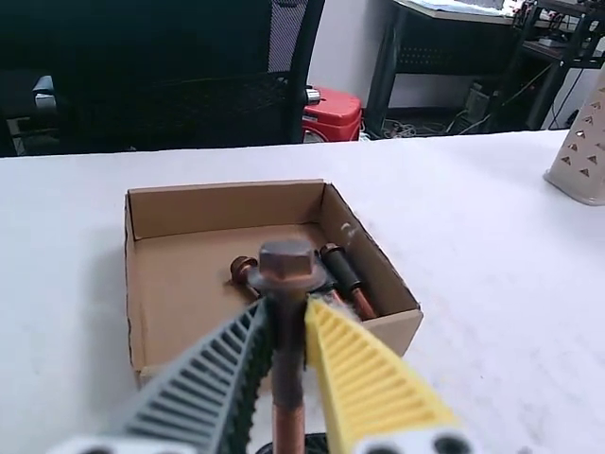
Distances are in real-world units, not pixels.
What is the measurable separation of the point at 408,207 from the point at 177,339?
24.4 cm

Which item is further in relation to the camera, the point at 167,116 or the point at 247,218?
the point at 167,116

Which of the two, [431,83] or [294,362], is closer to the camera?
[294,362]

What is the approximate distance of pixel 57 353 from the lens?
235mm

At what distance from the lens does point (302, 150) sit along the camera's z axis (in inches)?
17.85

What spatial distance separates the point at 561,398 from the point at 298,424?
208 millimetres

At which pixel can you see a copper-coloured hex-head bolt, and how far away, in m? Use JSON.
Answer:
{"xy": [285, 266], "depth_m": 0.119}

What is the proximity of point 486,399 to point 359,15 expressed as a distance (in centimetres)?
167.9

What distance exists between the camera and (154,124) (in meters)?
0.75

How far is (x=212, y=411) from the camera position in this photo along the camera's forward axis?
8.7 centimetres

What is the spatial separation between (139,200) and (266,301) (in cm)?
21.6

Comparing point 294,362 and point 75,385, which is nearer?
point 294,362

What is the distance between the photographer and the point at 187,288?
0.920 feet

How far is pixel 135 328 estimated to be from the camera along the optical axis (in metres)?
0.23

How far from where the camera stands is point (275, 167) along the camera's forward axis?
1.370 feet

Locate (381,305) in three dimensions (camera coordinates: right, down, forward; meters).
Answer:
(0.049, 0.050, 0.272)

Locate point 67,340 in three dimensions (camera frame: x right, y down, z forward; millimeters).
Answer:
(-134, 64, 243)

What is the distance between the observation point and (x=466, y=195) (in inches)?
17.10
